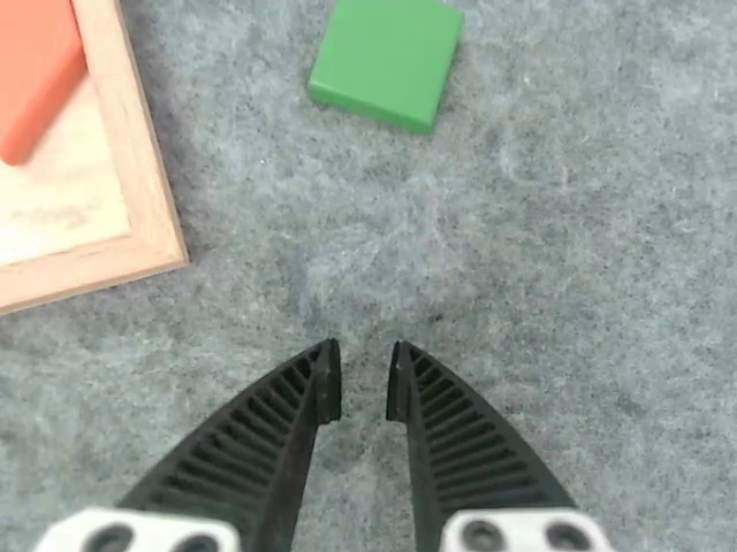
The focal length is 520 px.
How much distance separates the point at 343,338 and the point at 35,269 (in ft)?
0.256

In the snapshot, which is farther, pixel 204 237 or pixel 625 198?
pixel 625 198

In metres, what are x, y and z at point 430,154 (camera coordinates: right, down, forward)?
(0.015, -0.036, 0.154)

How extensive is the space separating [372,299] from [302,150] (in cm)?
4.7

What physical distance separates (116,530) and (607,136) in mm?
161

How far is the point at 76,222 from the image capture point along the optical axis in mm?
133

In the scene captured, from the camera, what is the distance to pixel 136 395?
5.32 inches

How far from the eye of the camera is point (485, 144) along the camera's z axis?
0.156 meters

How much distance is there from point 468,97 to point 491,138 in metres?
0.014

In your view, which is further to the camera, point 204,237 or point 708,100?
point 708,100

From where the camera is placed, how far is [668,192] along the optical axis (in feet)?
0.541

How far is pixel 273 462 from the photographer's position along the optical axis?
88 mm

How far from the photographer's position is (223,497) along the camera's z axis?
0.080 meters

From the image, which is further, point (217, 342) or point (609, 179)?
point (609, 179)

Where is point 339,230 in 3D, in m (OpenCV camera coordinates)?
(-0.012, -0.013, 0.147)

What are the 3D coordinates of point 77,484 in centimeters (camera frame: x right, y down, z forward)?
(-7.6, 5.2, 13.1)

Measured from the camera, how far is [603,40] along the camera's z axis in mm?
166

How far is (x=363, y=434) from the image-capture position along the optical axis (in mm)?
143

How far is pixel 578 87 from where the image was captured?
0.534 feet

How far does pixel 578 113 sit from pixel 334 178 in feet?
0.260

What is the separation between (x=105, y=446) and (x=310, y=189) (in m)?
0.086
